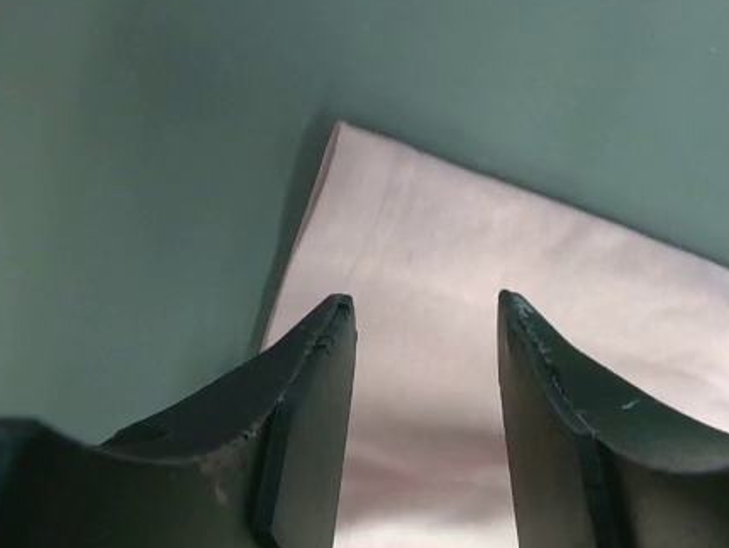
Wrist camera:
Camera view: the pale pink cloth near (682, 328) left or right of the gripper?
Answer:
Right
